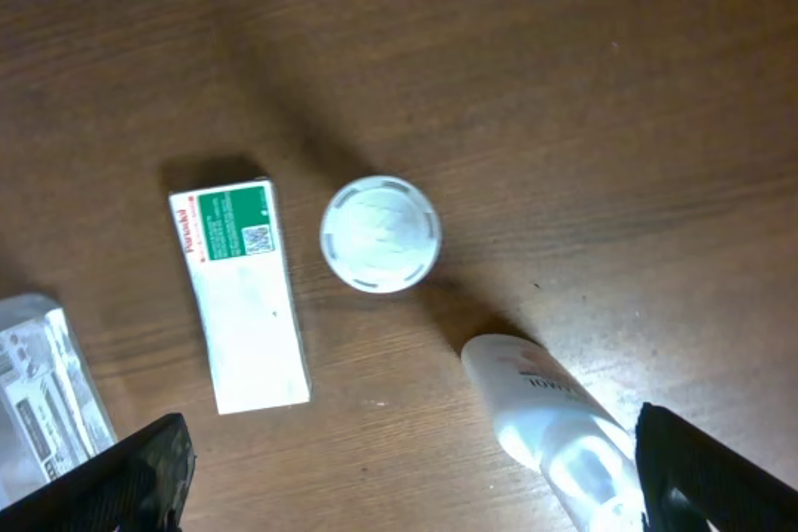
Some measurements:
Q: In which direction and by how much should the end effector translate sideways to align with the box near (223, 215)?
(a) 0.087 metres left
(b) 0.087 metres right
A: a
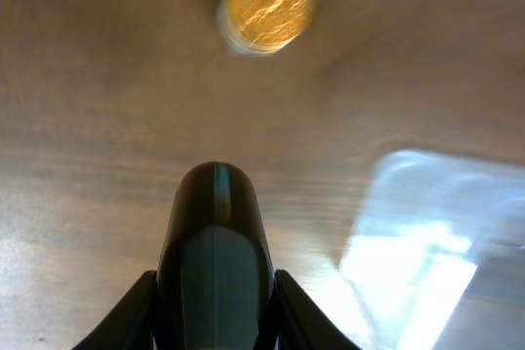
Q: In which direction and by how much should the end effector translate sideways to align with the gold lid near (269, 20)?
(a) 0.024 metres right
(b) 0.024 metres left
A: a
